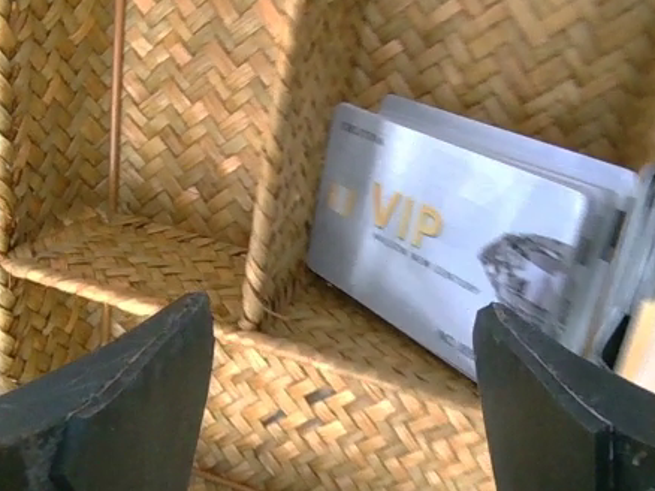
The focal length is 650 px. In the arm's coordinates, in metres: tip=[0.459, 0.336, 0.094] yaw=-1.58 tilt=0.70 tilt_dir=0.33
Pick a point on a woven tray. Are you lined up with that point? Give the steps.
Woven tray: at (525, 0)
Where the gripper would land, going straight down: (377, 273)
Error right in the image ~ 0.035 m
Error up in the image ~ 0.075 m
Image right, in the arm's axes = (cos(yaw), sin(yaw)) = (cos(-1.58), sin(-1.58)) = (-0.009, -1.000)
Image up, in the arm's axes = (-sin(yaw), cos(yaw)) = (1.000, -0.009)
Move = error right * image right + error up * image up = 0.035 * (-0.009, -1.000) + 0.075 * (1.000, -0.009) = (0.075, -0.036) m
Target = tip + move = (0.459, 0.336) + (0.075, -0.036) = (0.534, 0.300) m
Length of the move = sqrt(0.075**2 + (-0.036)**2) = 0.083 m
Lined up (within 0.02 m)? 0.083 >= 0.02, so no
